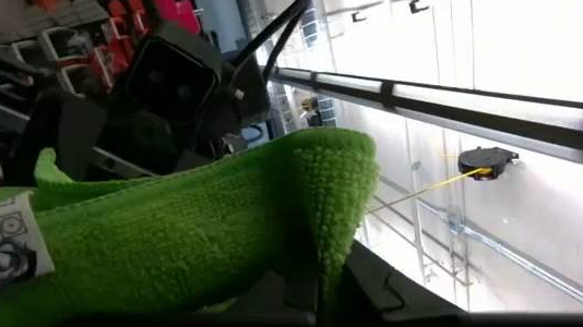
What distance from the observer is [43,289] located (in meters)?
0.085

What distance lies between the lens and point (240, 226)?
96 mm

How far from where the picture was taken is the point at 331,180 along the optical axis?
9.3 centimetres

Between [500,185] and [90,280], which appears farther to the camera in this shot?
[500,185]

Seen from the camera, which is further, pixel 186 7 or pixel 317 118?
pixel 317 118

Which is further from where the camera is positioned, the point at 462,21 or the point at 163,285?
the point at 462,21

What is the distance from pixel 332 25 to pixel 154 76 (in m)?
3.831

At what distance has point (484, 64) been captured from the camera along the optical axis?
2.284 meters

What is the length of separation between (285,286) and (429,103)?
1844mm

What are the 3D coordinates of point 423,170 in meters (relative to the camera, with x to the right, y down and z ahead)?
(1.147, 0.065, 3.100)

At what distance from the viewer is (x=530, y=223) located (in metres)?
2.284

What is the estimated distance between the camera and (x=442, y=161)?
2.848 metres

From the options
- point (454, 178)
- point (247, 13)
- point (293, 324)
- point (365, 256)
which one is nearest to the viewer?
point (293, 324)

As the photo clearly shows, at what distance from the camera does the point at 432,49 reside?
2.618 metres

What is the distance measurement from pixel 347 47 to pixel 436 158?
4.846 ft

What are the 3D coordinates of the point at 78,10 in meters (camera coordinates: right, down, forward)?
(-1.240, -0.889, 2.039)

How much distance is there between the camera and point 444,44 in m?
2.522

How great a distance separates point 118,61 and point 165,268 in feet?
7.169

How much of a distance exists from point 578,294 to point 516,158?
87.4 centimetres

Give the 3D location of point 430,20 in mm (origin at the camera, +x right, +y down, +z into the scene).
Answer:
(996, -1026, 2578)

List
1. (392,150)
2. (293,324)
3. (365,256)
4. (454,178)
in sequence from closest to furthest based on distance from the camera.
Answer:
(293,324), (365,256), (454,178), (392,150)

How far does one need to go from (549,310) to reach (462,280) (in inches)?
30.10

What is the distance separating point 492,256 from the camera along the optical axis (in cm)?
266.3
